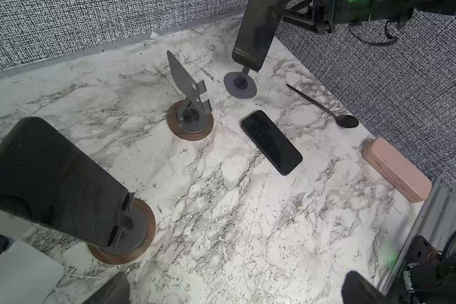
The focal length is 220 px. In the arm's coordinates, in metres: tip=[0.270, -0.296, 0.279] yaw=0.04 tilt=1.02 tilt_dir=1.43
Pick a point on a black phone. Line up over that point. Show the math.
Black phone: pixel (259, 127)
Where the gripper would land: (182, 293)
Gap right in the image ≈ 0.134 m
Gap up in the image ≈ 0.294 m
Image right, in the arm's axes = (cos(yaw), sin(yaw)) = (cos(0.04), sin(0.04)) = (0.999, 0.040)
Image up, in the arm's axes = (-sin(yaw), cos(yaw)) = (-0.040, 0.999)
Move = gap right × image right + gap up × image up = 0.134 × (0.999, 0.040) + 0.294 × (-0.040, 0.999) = (0.122, 0.299) m
Target = tip + move = (0.270, -0.296) + (0.122, 0.299) = (0.392, 0.003) m
Length of the move = √(0.122² + 0.299²) = 0.323 m
Already lined up (within 0.02 m)? 0.323 ≥ 0.02, so no
